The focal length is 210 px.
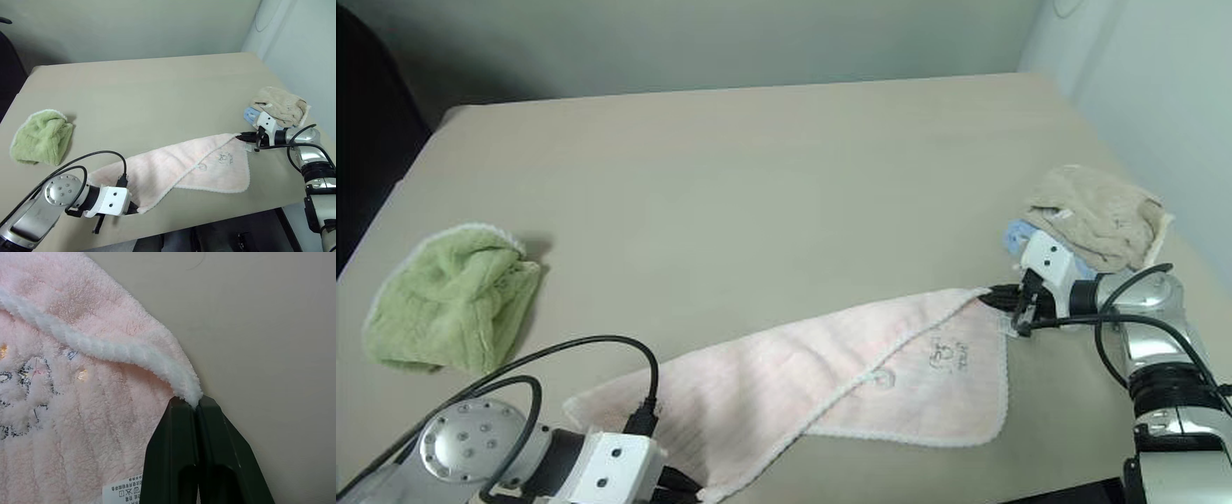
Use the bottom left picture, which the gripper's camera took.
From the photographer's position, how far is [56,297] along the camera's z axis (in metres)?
0.115

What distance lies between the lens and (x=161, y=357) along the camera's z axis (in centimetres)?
9.2

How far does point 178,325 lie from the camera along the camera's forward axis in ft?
0.409

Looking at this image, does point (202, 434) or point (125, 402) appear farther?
point (125, 402)

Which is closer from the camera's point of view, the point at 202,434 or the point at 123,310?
the point at 202,434

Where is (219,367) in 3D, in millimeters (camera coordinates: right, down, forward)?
(27, -5, 113)

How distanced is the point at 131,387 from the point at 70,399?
0.028 meters

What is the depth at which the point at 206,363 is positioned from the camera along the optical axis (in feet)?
0.376

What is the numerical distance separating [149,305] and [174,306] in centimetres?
1.6

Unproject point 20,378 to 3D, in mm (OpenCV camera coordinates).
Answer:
(-73, 0, 102)

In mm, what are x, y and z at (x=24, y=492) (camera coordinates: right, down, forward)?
(-59, 47, 85)

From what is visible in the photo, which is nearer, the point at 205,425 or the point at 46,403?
the point at 205,425

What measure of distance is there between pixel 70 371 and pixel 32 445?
3.8 centimetres

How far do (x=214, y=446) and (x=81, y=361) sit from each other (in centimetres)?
7.3

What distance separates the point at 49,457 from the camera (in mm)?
91

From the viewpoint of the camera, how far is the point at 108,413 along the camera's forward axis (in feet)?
0.297

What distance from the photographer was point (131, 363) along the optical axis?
0.095 meters

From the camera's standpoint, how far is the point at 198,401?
0.081 metres

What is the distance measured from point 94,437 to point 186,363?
52 mm

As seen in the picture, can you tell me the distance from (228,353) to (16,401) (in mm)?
110

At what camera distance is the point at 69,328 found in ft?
0.354
